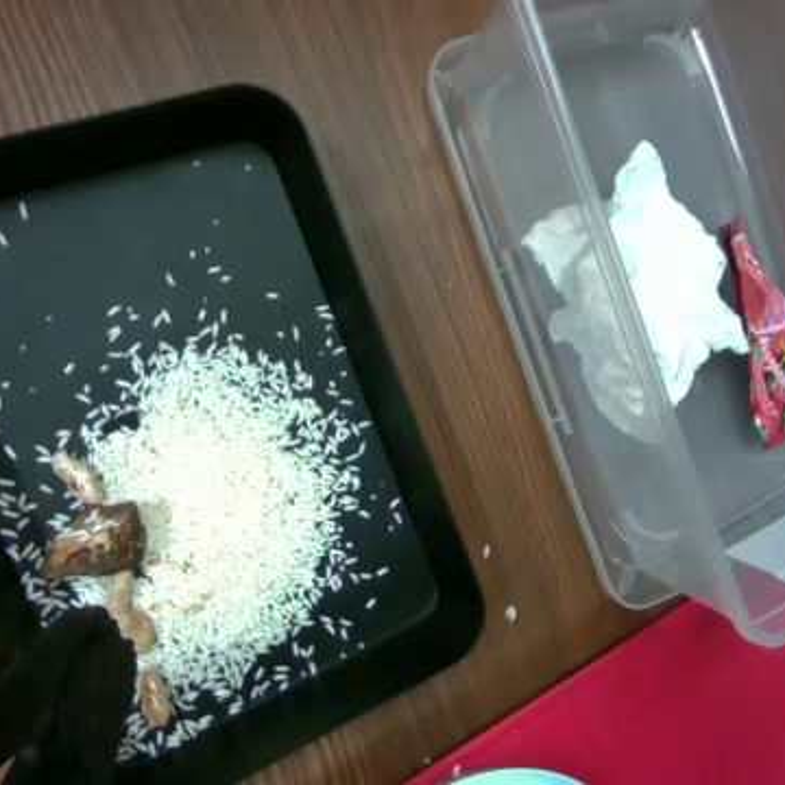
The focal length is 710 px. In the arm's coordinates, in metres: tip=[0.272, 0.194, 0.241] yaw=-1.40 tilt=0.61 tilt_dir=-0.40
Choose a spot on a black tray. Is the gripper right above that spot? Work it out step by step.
Black tray: at (127, 177)
Where the gripper would land: (278, 486)
Gap right in the image ≈ -0.067 m
Gap up in the image ≈ 0.138 m
Image right, in the arm's axes = (cos(yaw), sin(yaw)) = (cos(-1.40), sin(-1.40)) = (0.170, -0.985)
Image up, in the arm's axes = (-sin(yaw), cos(yaw)) = (0.985, 0.170)
Move = gap right × image right + gap up × image up = -0.067 × (0.170, -0.985) + 0.138 × (0.985, 0.170) = (0.125, 0.089) m
Goal = tip + move = (0.272, 0.194) + (0.125, 0.089) = (0.397, 0.283) m
Distance to move = √(0.125² + 0.089²) = 0.153 m
Lined up (within 0.02 m)? 0.153 ≥ 0.02, so no
